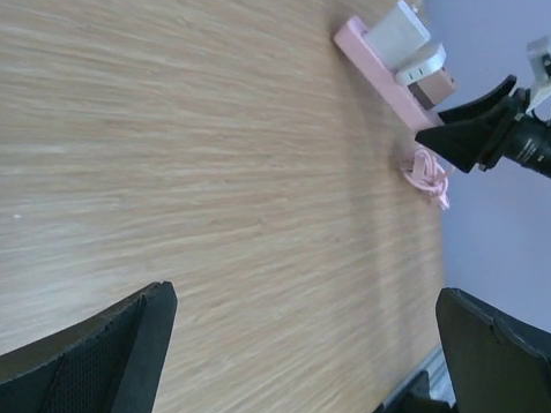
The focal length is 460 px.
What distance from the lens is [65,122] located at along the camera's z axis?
296 millimetres

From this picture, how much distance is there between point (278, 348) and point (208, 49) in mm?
284

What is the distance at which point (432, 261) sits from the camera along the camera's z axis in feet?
2.628

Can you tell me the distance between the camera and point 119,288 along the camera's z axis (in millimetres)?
315

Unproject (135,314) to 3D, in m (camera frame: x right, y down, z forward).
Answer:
(-0.036, 0.028, 0.119)

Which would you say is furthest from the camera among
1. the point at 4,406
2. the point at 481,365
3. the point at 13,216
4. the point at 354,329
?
the point at 354,329

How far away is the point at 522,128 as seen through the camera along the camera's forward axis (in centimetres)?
50.1

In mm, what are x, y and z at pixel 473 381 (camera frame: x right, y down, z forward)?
(51, 45, 110)

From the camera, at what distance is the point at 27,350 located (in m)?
0.092

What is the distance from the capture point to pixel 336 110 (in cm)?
55.8

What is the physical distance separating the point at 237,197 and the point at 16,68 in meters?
0.191

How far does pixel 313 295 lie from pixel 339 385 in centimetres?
12.5

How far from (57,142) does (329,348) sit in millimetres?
362

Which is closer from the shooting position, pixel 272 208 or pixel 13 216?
pixel 13 216

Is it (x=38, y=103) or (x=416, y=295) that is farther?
(x=416, y=295)

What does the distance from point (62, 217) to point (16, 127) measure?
2.24 inches

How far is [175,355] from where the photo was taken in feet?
1.136

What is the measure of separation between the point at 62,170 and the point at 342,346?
379mm

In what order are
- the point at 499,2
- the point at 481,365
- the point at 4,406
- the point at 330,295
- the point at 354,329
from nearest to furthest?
the point at 4,406
the point at 481,365
the point at 330,295
the point at 354,329
the point at 499,2

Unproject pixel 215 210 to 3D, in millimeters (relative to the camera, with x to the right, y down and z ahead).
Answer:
(-50, 4, 390)

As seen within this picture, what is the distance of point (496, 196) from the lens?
2.714ft

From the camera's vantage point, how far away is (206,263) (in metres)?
0.378

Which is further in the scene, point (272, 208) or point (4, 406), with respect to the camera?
point (272, 208)
